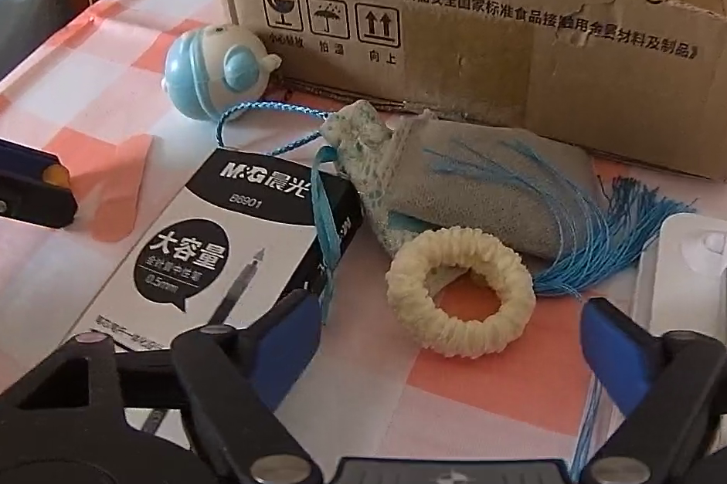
Query: From the camera's view, does putting your hand on the right side of the cream scrunchie and pushing move the cream scrunchie toward the blue round toy?
Result: yes
Query: With sorted(objs, key=lambda o: -o.x), would the blue round toy appear after or before a detection at the image's centre column?
Result: after
